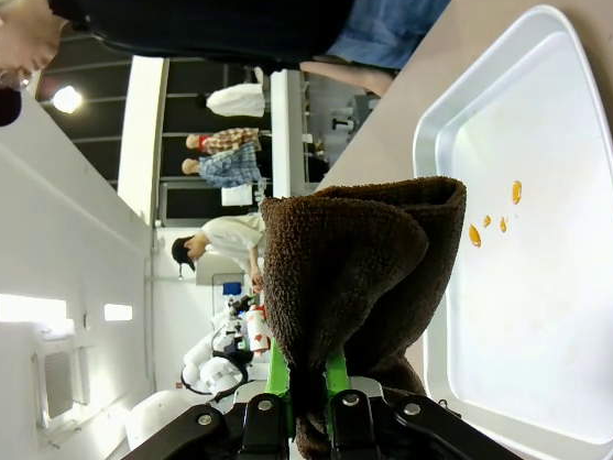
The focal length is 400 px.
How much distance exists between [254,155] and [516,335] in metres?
4.33

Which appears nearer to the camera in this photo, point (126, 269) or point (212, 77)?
point (126, 269)

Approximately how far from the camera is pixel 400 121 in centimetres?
61.1

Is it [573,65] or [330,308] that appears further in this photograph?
[573,65]

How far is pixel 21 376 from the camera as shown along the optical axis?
209.7 centimetres

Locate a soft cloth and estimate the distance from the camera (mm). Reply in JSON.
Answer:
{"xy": [359, 265], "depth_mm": 111}

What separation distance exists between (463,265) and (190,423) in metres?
0.40

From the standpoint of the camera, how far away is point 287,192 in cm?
203.6

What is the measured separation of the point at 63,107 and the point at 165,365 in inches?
162.40

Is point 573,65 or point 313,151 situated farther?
point 313,151

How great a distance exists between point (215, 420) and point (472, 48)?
0.45m

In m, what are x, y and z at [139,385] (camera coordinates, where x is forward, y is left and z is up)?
(4.743, 2.214, -2.064)

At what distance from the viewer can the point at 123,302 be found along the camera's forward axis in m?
4.64

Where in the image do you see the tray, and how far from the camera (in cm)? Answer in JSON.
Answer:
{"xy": [557, 340], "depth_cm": 27.9}

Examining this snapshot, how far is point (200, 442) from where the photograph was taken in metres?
0.09

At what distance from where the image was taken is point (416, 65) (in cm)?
53.7

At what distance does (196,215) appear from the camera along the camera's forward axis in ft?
21.77

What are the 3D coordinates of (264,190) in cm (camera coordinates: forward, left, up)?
(501.1, 52.3, 49.1)

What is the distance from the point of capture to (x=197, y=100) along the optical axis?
6910 mm
